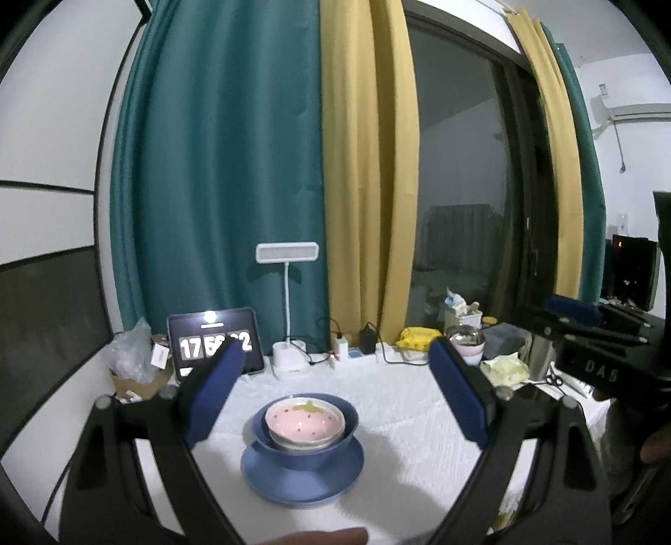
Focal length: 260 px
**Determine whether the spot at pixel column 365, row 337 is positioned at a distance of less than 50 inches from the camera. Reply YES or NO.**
YES.

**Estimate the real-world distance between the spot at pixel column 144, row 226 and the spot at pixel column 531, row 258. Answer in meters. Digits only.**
1.524

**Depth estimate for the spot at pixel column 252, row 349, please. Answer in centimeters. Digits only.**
62.6

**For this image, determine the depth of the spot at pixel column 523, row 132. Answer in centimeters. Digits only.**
89.1

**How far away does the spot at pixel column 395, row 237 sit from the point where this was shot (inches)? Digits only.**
26.0

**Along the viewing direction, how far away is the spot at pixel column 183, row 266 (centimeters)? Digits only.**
59.3

